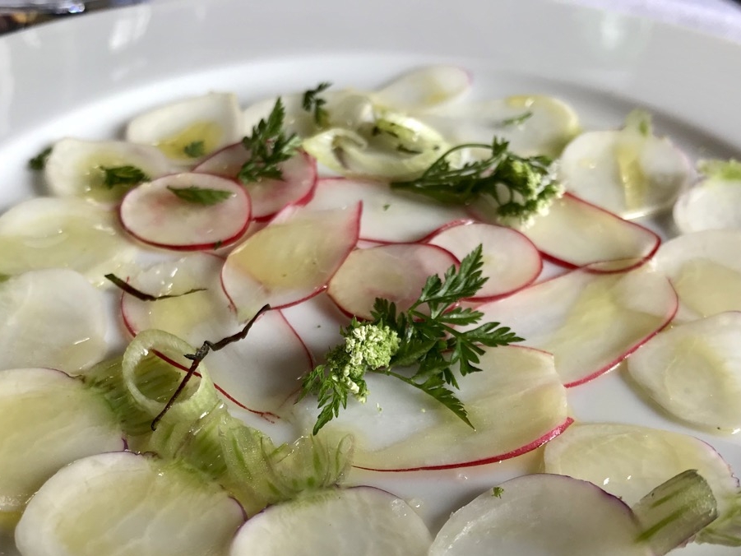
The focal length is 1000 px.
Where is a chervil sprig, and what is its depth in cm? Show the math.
Position in the image: (412, 345)
Opposite edges: (303, 393), (479, 312)
Span in the image = √((479 − 303)² + (393 − 312)²) = 194 px
Actual span ≈ 3.7 cm
Depth = focal length × actual span ÷ span in the image = 1000 × 3.7 ÷ 194 = 19.1 cm
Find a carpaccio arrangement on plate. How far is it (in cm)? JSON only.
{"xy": [377, 375], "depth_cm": 19.5}
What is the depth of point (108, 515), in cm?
17.1
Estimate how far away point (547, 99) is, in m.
0.264
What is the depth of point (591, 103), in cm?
26.7
